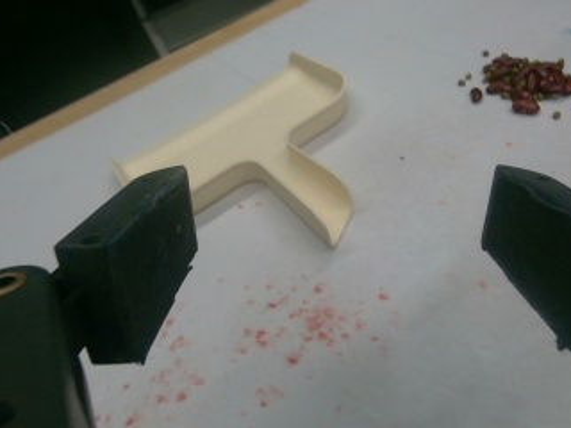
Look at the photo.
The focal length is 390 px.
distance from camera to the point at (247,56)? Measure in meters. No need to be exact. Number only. 0.39
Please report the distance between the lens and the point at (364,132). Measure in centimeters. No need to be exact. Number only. 26
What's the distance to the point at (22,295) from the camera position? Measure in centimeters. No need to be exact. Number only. 7
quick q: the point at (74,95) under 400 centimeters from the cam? Yep
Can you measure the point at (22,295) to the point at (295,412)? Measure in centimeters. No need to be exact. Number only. 12
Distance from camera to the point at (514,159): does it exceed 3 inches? Yep
